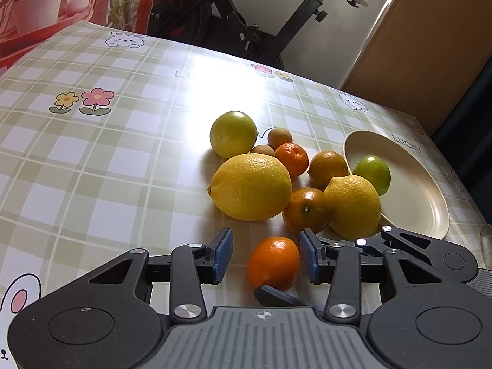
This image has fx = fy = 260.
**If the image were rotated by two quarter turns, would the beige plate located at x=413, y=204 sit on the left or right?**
left

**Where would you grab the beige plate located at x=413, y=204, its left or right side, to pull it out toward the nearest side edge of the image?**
right

